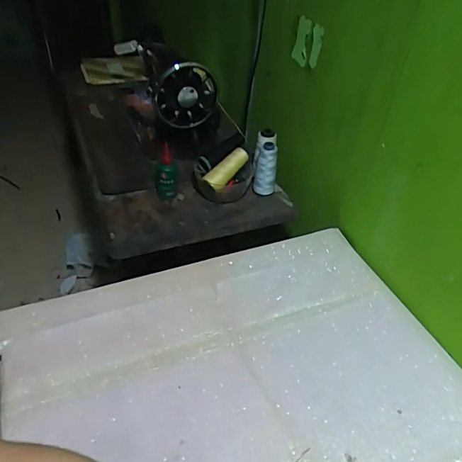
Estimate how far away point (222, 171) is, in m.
0.867
